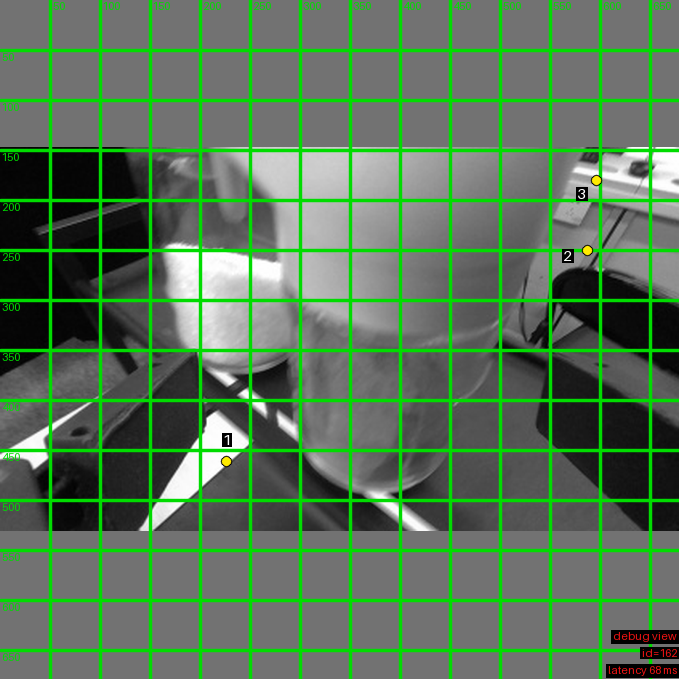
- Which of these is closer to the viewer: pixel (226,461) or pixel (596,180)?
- pixel (226,461)
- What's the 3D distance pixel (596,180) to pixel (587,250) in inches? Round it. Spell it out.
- nine inches
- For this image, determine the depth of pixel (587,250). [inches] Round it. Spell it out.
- forty-six inches
